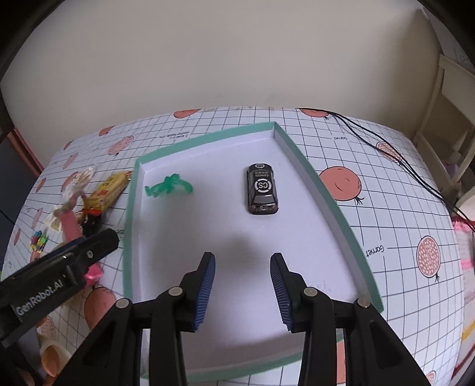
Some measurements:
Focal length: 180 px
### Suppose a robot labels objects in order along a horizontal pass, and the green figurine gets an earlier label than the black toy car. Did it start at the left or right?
Left.

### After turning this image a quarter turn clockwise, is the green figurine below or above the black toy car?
Above.

